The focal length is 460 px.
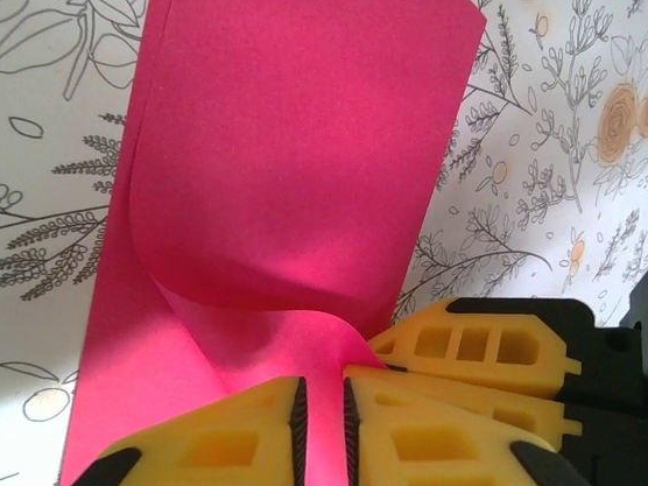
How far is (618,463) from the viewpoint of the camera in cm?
9.6

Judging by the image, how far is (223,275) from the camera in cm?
11.3

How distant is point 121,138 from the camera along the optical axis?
91mm

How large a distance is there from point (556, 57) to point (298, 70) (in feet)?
0.40

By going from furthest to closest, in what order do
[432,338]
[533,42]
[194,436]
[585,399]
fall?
[533,42] → [432,338] → [585,399] → [194,436]

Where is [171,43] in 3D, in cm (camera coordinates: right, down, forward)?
(-3.1, -4.1, 9.1)

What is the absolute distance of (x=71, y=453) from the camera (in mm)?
103

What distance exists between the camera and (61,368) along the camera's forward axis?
97mm

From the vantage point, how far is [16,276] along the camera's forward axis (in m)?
0.09

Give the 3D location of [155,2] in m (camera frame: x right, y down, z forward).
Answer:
(-0.033, -0.047, 0.087)

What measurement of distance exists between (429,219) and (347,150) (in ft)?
0.15

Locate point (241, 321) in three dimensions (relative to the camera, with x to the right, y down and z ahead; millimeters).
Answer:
(-21, 20, 119)

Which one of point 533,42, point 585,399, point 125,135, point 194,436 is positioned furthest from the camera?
point 533,42

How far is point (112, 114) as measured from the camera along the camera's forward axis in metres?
0.09

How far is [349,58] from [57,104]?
0.07m

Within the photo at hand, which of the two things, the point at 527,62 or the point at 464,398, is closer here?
the point at 464,398

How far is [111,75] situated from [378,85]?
0.07 meters

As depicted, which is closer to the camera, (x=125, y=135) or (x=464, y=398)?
(x=125, y=135)

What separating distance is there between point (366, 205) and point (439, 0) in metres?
0.06

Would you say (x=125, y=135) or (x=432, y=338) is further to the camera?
(x=432, y=338)

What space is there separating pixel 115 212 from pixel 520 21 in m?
0.15

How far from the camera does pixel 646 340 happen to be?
0.12 m

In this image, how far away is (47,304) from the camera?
3.59 inches
